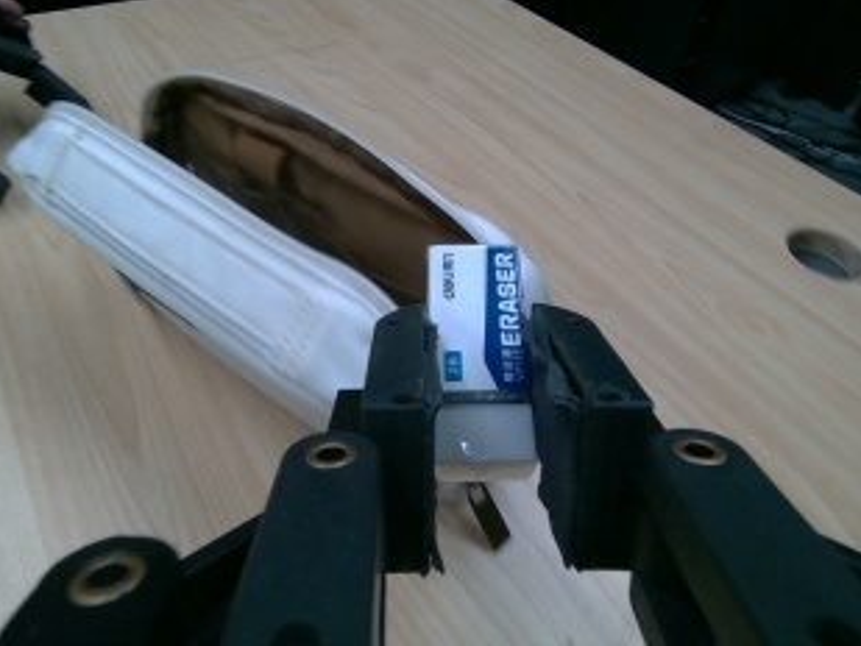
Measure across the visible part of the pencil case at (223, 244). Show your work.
Physical span ≈ 9.1 cm
Edge pixels: (168, 314), (325, 118)
Span in the image = √((325 − 168)² + (314 − 118)²) = 251 px
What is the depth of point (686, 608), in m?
0.06
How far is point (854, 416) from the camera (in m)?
0.29
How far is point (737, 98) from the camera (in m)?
2.04
